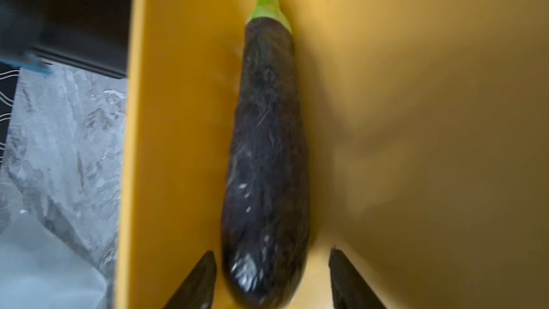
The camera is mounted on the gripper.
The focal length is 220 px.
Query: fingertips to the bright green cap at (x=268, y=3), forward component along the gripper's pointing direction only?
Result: 67 millimetres ahead.
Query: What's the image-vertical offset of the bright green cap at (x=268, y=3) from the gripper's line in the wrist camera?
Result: Nudge it 97 millimetres up.
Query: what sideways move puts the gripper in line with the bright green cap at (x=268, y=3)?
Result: I'd say 4 millimetres left.
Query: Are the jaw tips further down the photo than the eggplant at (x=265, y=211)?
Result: Yes.
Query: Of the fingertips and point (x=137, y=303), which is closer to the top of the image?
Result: The fingertips are nearer the top of the image than point (x=137, y=303).
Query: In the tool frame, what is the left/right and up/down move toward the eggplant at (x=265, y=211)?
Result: Translate 4 millimetres left and 27 millimetres up.
